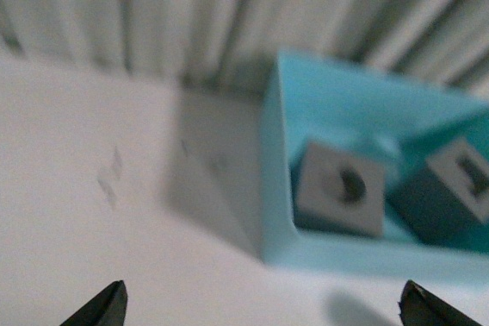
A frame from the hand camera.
how far left-right is the round-recess cube at x=343, y=188 relative to the hand
A rough figure will do. -> 118mm right
How far forward must the end effector still travel before its fingertips draw level with the round-recess cube at x=343, y=188? A rough figure will do. -> 256mm
